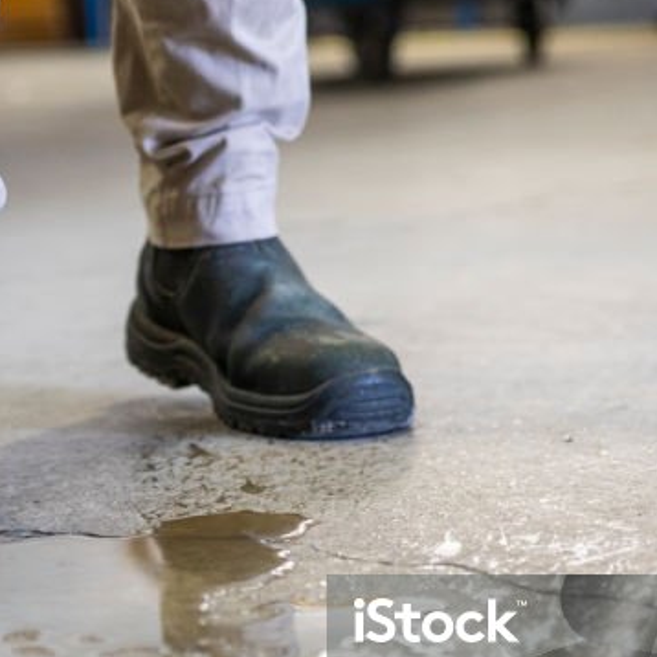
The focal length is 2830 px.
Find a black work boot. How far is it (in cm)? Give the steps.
Location: (261, 344)
Opposite edges: (140, 283), (406, 419)
Apparent size = sqrt((406 - 140)^2 + (419 - 283)^2) = 299 px
Actual size: about 21.7 cm
Distance = focal length * actual size / apparent size = 2830 * 21.7 / 299 = 205.4 cm
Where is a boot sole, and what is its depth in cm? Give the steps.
Location: (272, 410)
Opposite edges: (125, 353), (406, 424)
Apparent size = sqrt((406 - 125)^2 + (424 - 353)^2) = 290 px
Actual size: about 20.5 cm
Distance = focal length * actual size / apparent size = 2830 * 20.5 / 290 = 200.1 cm
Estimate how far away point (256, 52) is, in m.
2.078
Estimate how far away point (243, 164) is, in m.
2.113
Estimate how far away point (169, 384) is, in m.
2.187
